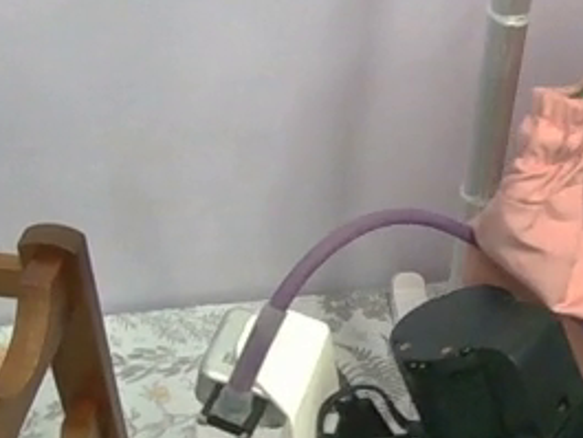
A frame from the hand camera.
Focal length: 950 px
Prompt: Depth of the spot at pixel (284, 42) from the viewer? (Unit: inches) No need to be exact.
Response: 28

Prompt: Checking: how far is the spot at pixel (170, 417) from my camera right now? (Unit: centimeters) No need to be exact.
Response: 76

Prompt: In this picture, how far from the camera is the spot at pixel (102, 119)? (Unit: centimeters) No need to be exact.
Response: 74

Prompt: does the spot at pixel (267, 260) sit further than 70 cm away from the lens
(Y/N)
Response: Y.

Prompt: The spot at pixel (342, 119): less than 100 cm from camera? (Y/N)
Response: Y.

